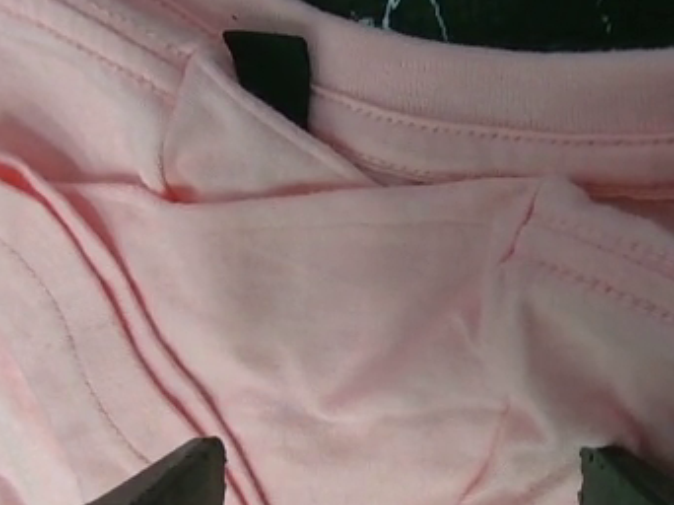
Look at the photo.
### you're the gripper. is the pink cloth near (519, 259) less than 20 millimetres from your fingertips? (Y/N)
N

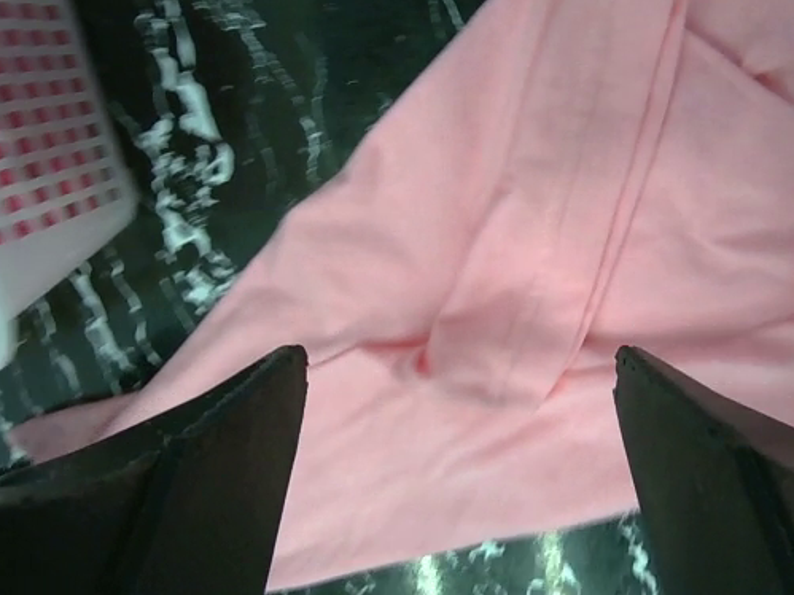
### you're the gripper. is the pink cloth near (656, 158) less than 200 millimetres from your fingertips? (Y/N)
Y

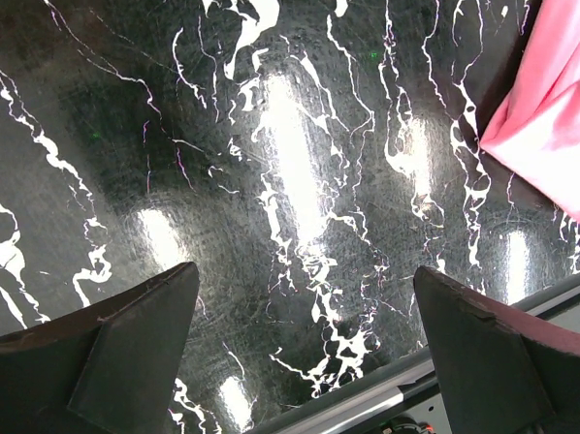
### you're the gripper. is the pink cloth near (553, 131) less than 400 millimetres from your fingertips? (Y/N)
Y

